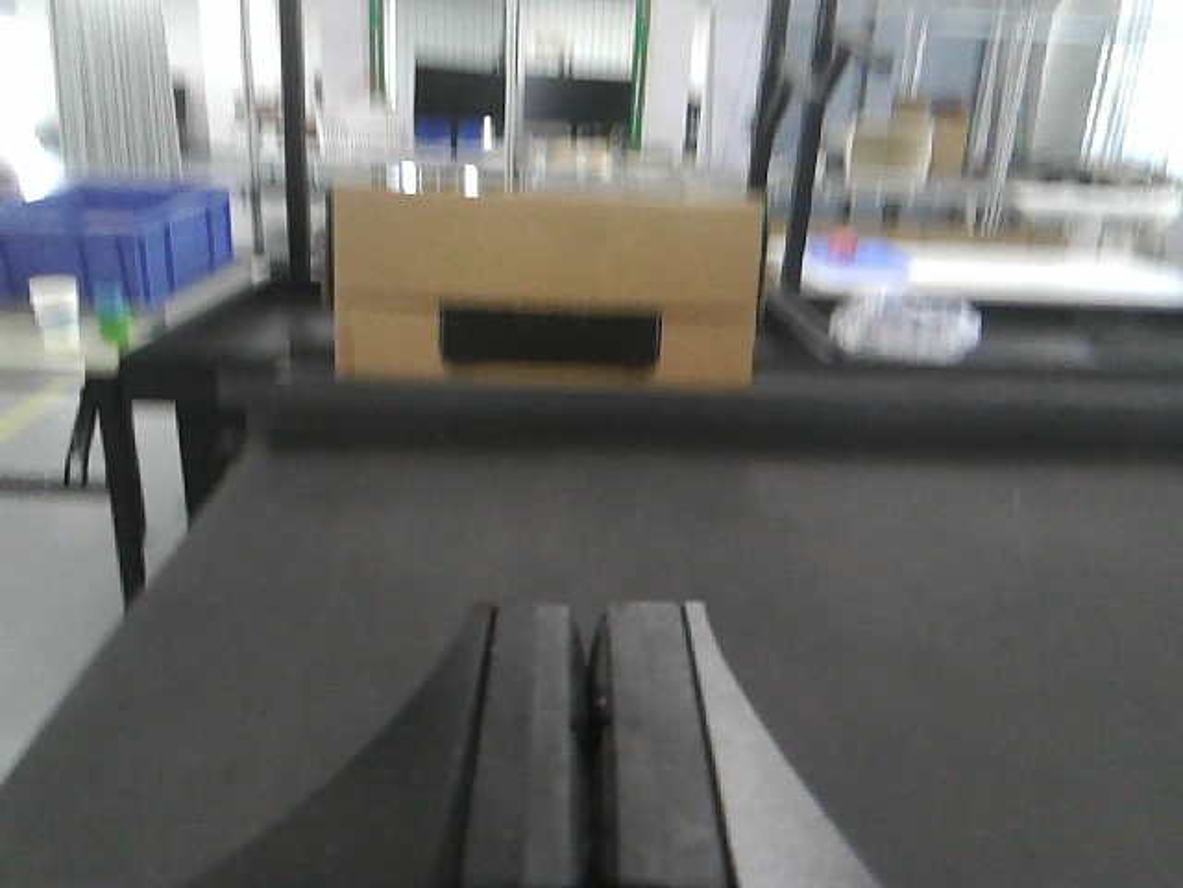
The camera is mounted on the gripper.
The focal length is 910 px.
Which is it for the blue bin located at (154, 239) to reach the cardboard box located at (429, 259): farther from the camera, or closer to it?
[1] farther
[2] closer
2
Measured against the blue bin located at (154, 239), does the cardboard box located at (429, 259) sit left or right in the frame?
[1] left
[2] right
2
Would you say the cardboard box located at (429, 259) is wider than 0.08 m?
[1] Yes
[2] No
1
